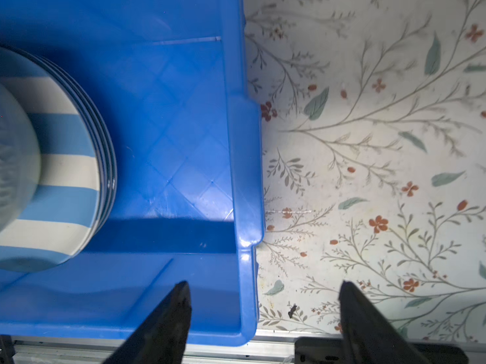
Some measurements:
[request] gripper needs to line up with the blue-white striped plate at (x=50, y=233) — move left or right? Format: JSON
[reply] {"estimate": "left"}
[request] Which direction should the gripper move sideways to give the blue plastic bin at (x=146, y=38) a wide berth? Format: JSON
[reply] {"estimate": "right"}
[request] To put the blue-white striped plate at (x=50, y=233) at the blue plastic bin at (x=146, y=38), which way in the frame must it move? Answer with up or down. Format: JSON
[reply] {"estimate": "up"}
